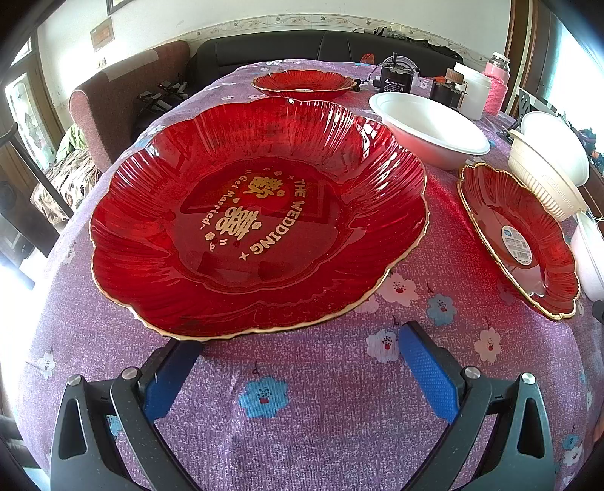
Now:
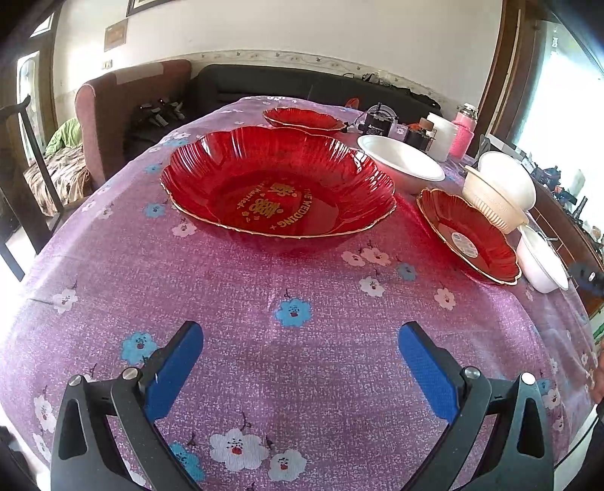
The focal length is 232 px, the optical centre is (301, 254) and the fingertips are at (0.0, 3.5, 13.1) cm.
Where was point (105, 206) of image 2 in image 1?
[69, 245]
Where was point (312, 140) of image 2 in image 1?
[305, 110]
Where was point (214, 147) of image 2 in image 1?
[166, 147]
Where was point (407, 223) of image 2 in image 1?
[445, 219]
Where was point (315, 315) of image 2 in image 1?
[293, 401]
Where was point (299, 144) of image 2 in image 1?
[287, 117]
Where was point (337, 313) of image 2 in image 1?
[326, 396]
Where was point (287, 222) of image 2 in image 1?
[265, 244]
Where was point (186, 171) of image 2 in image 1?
[129, 190]
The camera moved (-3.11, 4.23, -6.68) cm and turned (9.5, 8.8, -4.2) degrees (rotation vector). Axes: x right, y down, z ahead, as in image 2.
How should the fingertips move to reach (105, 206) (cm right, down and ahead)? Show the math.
Same point in image 1: (69, 245)
Lens distortion: too large to triangulate
Depth by eye ≈ 16.6 cm
Right of the camera ≈ -19.5 cm
Down from the camera ≈ -4.9 cm
From the fingertips = (right, down, depth) − fingertips = (-19.5, -4.9, 16.6) − (0.0, 3.5, 13.1) = (-19.5, -8.4, 3.5) cm
Would closing now pinch that exact spot? no
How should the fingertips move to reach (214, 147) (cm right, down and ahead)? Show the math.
Same point in image 1: (166, 147)
Lens distortion: too large to triangulate
Depth by eye ≈ 20.5 cm
Right of the camera ≈ -8.7 cm
Down from the camera ≈ -10.8 cm
From the fingertips = (right, down, depth) − fingertips = (-8.7, -10.8, 20.5) − (0.0, 3.5, 13.1) = (-8.7, -14.3, 7.4) cm
Would closing now pinch that exact spot? no
